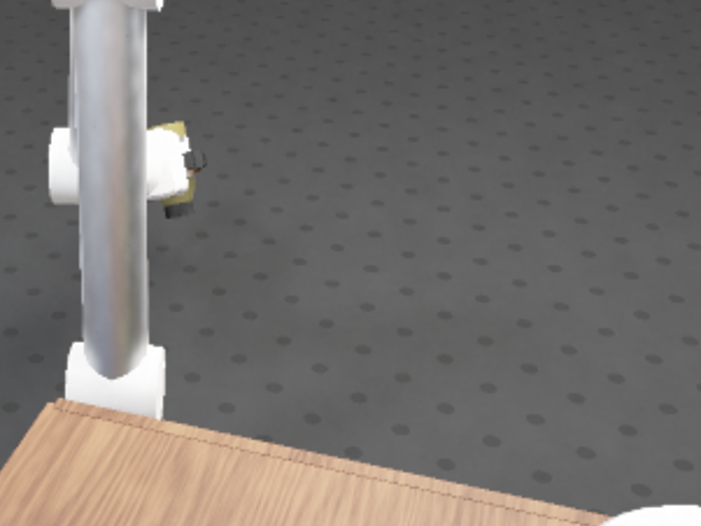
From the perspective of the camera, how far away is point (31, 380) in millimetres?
1022

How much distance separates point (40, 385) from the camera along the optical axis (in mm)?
1017

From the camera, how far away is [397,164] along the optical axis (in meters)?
1.473

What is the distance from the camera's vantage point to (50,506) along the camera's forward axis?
1.495ft

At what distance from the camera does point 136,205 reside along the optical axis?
72.9 cm

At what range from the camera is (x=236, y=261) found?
48.66 inches

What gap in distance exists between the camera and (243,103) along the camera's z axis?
161.2 cm

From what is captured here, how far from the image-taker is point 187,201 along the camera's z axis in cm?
115.1

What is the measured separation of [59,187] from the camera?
0.830 meters
